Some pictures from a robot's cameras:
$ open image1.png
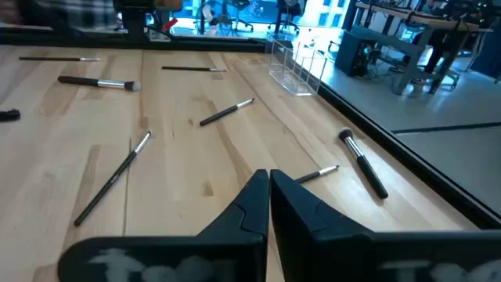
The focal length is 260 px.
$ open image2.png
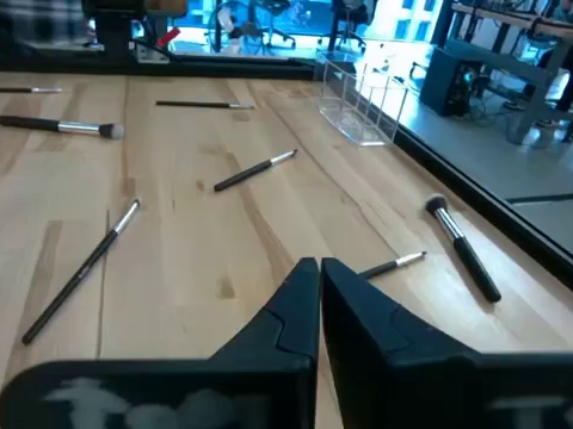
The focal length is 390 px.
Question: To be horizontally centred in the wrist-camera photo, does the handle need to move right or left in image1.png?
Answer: left

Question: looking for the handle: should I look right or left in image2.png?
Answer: right

